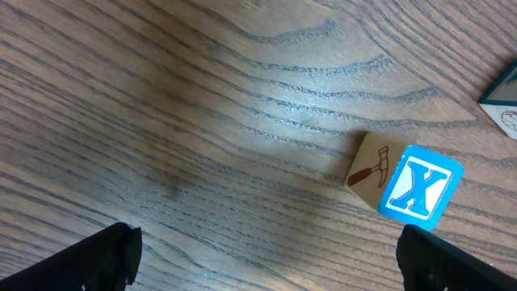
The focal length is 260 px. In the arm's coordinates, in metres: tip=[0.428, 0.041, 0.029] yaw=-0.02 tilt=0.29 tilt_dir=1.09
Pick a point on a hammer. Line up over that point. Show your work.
Hammer: at (359, 176)
Where the gripper would land: (247, 199)
Error right in the picture ≈ 0.052 m
Error up in the picture ≈ 0.014 m
Picture right, in the arm's axes = (cos(yaw), sin(yaw)) = (cos(-0.02), sin(-0.02)) = (1.000, -0.020)
Picture up, in the arm's axes = (-sin(yaw), cos(yaw)) = (0.020, 1.000)
Move = error right × picture right + error up × picture up = 0.052 × (1.000, -0.020) + 0.014 × (0.020, 1.000) = (0.052, 0.013) m
Target = tip + move = (0.428, 0.041) + (0.052, 0.013) = (0.480, 0.054) m
Distance to move = √(0.052² + 0.013²) = 0.054 m
Lined up before moving (within 0.02 m)? 0.054 ≥ 0.02, so no
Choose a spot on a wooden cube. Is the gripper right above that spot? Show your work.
Wooden cube: at (402, 177)
Where the gripper would land: (247, 199)
Error right in the picture ≈ 0.060 m
Error up in the picture ≈ 0.020 m
Picture right, in the arm's axes = (cos(yaw), sin(yaw)) = (cos(-0.02), sin(-0.02)) = (1.000, -0.020)
Picture up, in the arm's axes = (-sin(yaw), cos(yaw)) = (0.020, 1.000)
Move = error right × picture right + error up × picture up = 0.060 × (1.000, -0.020) + 0.020 × (0.020, 1.000) = (0.060, 0.019) m
Target = tip + move = (0.428, 0.041) + (0.060, 0.019) = (0.488, 0.060) m
Distance to move = √(0.060² + 0.019²) = 0.063 m
Lined up (within 0.02 m)? 0.063 ≥ 0.02, so no
